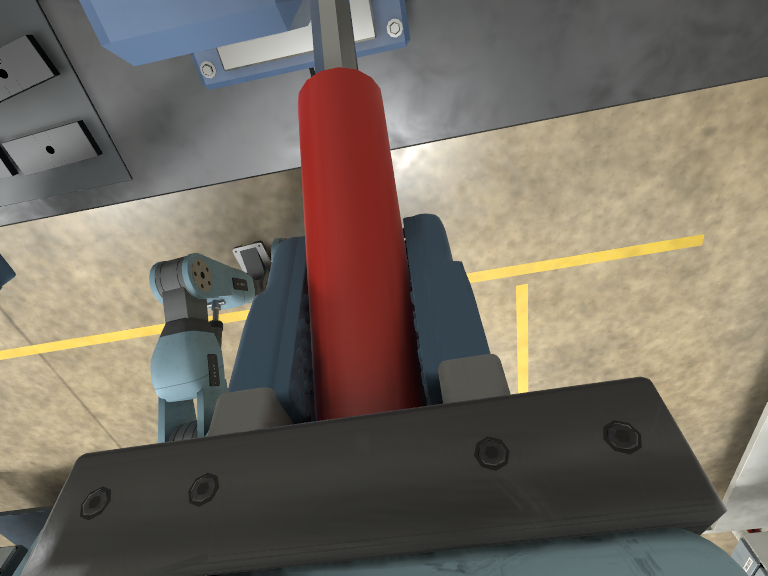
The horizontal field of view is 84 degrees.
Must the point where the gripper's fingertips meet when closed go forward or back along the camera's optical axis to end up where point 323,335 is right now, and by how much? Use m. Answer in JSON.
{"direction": "back", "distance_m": 0.038}

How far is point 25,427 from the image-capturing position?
223.2 cm

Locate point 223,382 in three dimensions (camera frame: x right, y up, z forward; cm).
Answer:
(-43.5, -25.6, 114.6)

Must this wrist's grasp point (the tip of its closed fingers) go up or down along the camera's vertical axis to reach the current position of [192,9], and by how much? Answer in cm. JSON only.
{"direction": "up", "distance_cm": 13.0}

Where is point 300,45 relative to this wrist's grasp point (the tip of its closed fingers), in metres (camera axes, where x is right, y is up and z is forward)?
(-0.084, 0.252, 0.316)

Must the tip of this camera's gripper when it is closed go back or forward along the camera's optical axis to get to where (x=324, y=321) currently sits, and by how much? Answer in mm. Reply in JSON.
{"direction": "back", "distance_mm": 38}

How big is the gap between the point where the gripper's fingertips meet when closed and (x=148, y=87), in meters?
0.542

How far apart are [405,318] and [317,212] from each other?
34 millimetres

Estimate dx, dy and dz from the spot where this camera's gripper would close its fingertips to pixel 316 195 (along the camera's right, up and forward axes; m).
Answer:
(-0.012, 0.019, -0.026)

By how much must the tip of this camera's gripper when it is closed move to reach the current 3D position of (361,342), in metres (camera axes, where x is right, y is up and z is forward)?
(0.000, -0.016, -0.043)

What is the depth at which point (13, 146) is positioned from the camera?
544 mm

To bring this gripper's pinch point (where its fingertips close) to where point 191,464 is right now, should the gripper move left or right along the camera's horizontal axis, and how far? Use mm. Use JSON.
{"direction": "left", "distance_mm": 26}

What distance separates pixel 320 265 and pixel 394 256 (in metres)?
0.017

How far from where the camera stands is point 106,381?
2.052m

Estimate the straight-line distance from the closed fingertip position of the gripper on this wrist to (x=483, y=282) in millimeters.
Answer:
1684

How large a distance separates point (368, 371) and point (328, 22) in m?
0.112

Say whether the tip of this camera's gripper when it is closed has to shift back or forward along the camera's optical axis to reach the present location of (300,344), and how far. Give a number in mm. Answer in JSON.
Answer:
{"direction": "back", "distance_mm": 37}

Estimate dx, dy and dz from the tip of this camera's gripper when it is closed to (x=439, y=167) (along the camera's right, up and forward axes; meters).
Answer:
(0.200, 0.421, 1.360)

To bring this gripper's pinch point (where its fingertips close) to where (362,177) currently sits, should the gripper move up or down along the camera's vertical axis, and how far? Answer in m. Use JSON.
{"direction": "up", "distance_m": 0.023}

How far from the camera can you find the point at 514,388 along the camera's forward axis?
2.114 m
